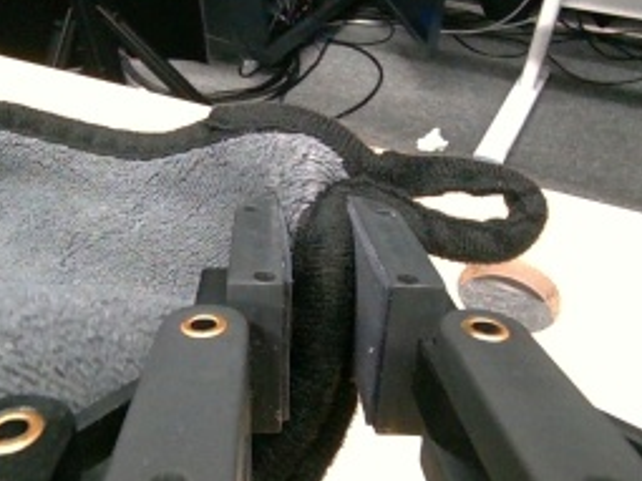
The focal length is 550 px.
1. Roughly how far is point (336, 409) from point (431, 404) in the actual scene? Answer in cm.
Around 2.2 cm.
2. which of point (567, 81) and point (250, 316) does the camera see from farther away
Point (567, 81).
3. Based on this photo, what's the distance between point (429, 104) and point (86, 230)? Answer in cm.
Around 144.7 cm.
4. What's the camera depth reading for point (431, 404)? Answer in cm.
Around 7.3 cm.
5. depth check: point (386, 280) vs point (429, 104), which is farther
Point (429, 104).
